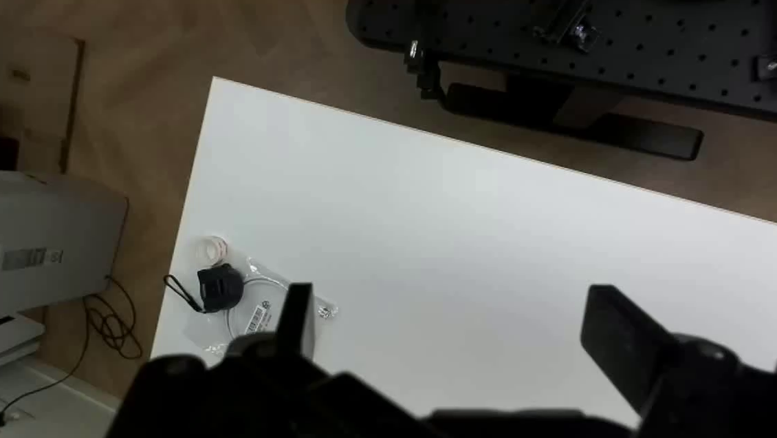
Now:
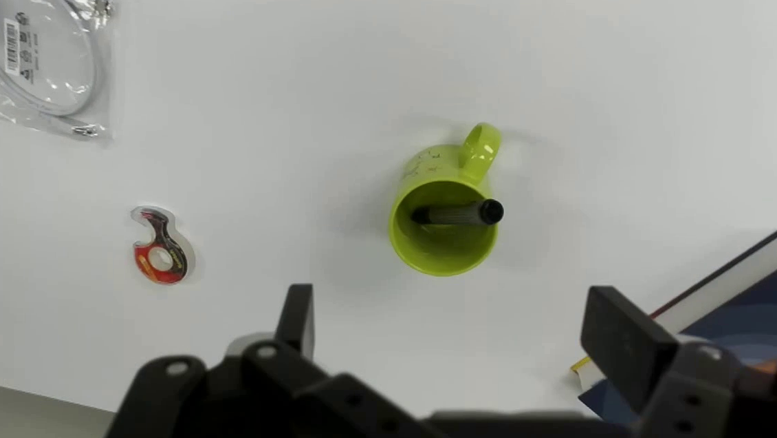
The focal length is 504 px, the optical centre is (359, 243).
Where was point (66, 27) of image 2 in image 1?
hidden
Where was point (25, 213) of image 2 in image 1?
hidden
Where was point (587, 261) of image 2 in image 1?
out of view
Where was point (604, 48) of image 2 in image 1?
hidden
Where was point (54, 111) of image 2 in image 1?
hidden
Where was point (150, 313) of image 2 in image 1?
out of view
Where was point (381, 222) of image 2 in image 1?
out of view
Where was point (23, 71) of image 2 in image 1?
hidden
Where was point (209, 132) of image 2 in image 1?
hidden
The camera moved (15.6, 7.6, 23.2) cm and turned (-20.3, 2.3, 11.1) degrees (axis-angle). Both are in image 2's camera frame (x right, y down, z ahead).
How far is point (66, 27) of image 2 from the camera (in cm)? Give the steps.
In image 1: hidden, so can't triangulate
Estimated depth ≈ 47.2 cm
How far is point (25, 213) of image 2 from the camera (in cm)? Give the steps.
In image 1: hidden, so can't triangulate
Estimated depth ≈ 58.7 cm
